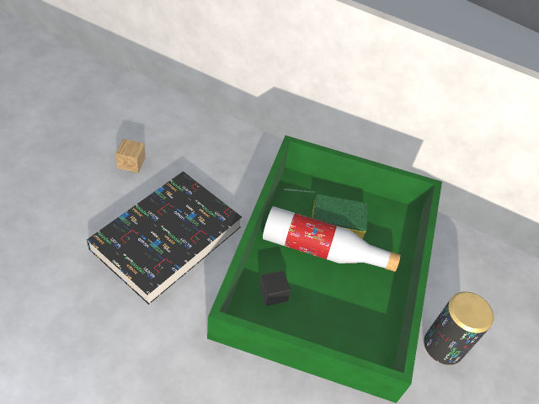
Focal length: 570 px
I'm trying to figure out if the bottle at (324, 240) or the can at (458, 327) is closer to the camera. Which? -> the can
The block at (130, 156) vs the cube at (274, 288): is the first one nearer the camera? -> no
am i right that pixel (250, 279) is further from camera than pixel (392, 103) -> no
